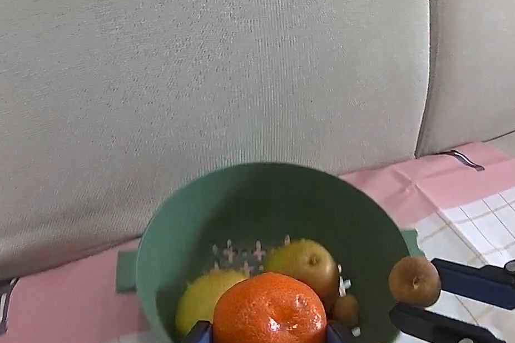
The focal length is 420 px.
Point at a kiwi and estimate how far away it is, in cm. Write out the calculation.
Position in the image: (413, 281)
Edge pixels: (414, 256), (414, 306)
Size in pixels = 306 - 256 = 50 px
True size ≈ 2.4 cm
Distance from the camera = focal length · true size / size in pixels = 420 · 2.4 / 50 = 20.2 cm
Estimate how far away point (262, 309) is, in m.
0.13
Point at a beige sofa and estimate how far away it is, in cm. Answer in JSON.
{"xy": [104, 55], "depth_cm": 29.9}
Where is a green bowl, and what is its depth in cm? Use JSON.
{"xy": [216, 217], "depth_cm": 35.0}
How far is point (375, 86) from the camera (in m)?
0.44
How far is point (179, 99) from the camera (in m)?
0.35
